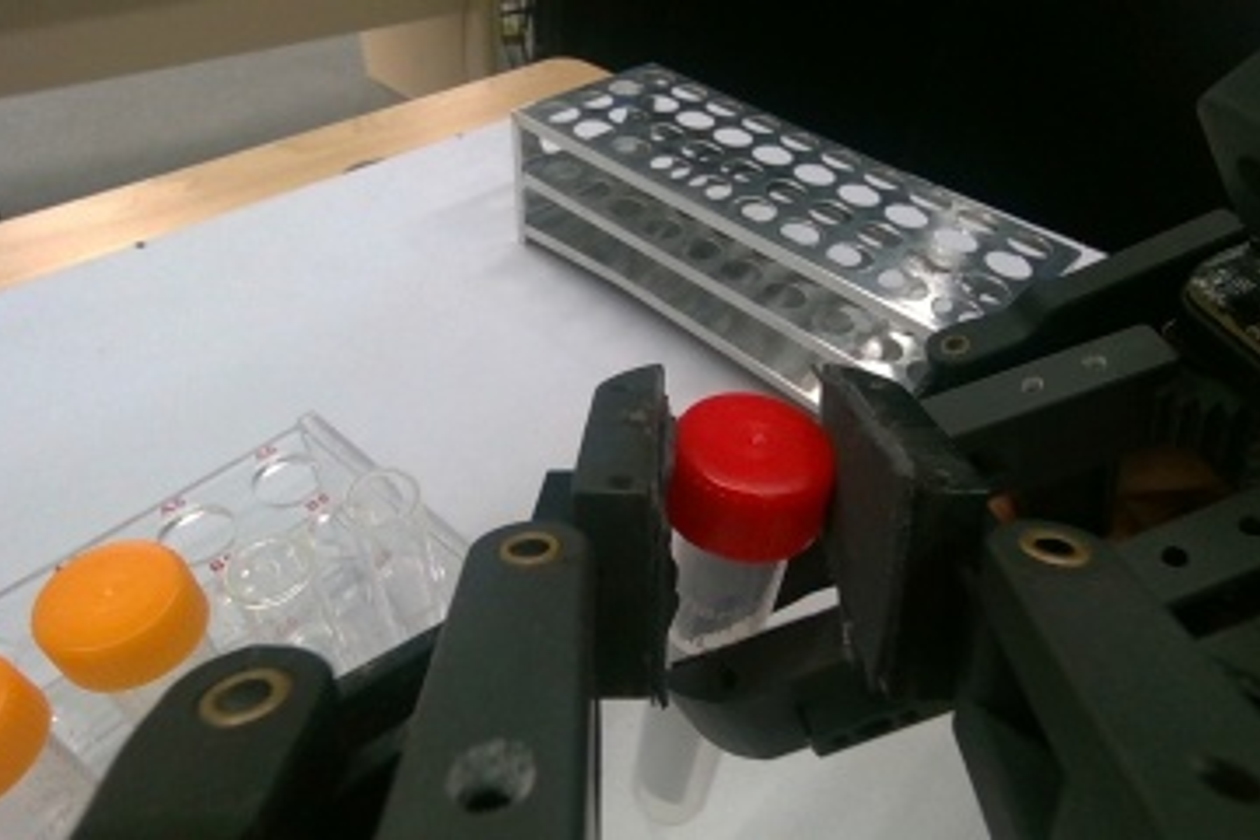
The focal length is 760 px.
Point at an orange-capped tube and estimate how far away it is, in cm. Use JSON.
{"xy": [8, 785], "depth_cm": 10.4}
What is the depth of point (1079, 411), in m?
0.129
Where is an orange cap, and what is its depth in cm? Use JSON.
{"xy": [120, 614], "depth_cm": 11.2}
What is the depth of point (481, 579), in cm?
6.9
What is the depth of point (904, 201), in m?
0.329
